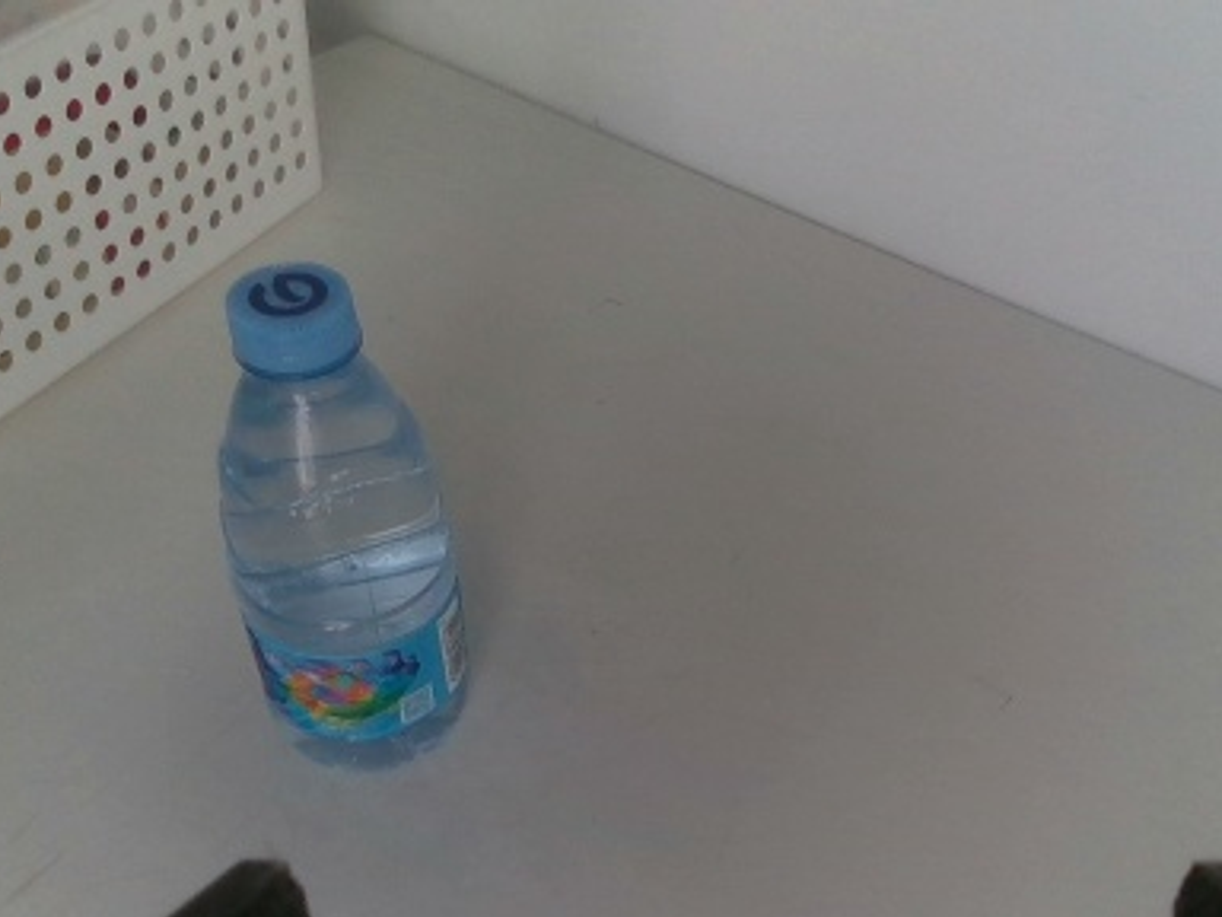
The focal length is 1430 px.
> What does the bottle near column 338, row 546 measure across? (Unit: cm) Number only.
6.0
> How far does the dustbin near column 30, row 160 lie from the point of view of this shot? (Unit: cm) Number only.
54.4
